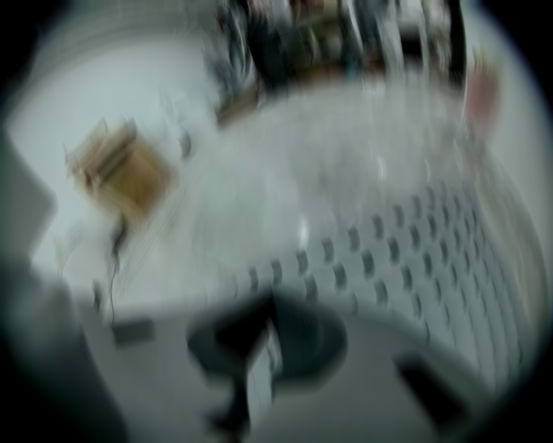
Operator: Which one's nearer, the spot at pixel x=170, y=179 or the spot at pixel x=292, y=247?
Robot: The spot at pixel x=292, y=247
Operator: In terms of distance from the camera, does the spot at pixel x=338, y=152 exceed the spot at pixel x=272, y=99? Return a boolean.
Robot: False
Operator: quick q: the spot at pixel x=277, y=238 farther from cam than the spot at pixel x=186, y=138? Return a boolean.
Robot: False
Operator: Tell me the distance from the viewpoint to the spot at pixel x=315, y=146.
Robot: Roughly 0.27 m
